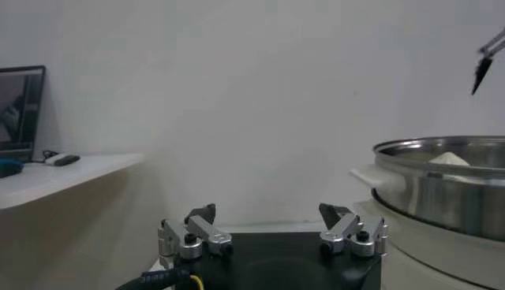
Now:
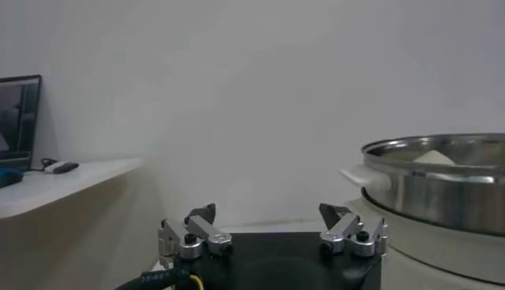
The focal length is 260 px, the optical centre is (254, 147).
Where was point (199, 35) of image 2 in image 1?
[206, 29]
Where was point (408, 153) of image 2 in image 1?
[422, 154]
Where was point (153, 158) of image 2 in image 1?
[156, 153]
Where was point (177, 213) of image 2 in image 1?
[177, 213]
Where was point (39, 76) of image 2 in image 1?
[43, 67]
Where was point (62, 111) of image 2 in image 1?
[65, 103]
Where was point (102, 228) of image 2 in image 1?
[103, 223]
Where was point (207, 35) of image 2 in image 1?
[215, 30]
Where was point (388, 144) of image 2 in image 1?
[401, 144]
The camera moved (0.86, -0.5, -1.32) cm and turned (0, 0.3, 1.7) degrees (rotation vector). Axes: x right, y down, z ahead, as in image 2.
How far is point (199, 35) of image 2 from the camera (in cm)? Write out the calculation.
Match in image 1: (206, 29)
Lens distortion: small
Corrected for the turn = (206, 29) rotated by (0, -0.3, -1.7) degrees = (201, 30)
Shift in y = 30 - 35 = -5 px, too small to triangulate
Depth ≈ 63.3 cm
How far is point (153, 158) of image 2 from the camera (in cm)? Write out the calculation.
Match in image 1: (156, 153)
Lens distortion: small
Corrected for the turn = (156, 153) rotated by (0, -0.3, -1.7) degrees = (155, 156)
Shift in x = 155 - 153 = 2 px, too small to triangulate
Depth ≈ 67.9 cm
